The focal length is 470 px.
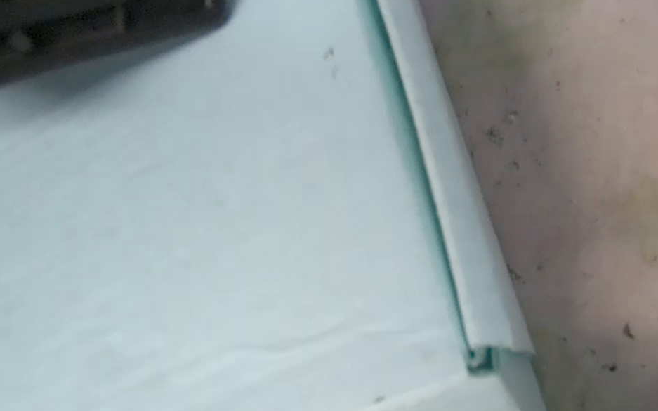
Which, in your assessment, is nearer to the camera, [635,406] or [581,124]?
[635,406]

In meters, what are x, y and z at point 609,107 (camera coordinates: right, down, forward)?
(0.065, -0.022, 0.102)

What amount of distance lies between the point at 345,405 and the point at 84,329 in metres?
0.056

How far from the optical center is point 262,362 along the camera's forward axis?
0.082 meters

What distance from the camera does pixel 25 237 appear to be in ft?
0.388

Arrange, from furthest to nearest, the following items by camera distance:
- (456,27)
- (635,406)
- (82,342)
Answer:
(456,27), (82,342), (635,406)

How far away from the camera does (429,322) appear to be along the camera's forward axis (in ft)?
0.225

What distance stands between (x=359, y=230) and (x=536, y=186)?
2.02 inches

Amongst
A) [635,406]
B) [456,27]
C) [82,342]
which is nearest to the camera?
[635,406]

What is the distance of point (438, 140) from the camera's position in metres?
0.078

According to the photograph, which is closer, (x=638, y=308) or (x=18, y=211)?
(x=638, y=308)

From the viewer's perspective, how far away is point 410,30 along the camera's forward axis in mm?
87

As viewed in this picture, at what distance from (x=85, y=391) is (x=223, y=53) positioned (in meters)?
0.064

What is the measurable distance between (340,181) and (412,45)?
0.025m

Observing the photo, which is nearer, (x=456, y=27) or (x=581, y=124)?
(x=581, y=124)

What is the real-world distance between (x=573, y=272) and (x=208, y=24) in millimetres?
88

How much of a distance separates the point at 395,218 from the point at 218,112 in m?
0.043

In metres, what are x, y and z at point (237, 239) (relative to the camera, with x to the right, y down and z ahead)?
(-0.015, 0.006, 0.092)

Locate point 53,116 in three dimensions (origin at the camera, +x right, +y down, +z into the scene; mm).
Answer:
(-54, -16, 124)

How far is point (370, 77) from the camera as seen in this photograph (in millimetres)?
87

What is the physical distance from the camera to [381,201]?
7.9 centimetres

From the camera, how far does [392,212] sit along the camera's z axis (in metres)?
0.077

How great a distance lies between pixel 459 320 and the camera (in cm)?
6.7
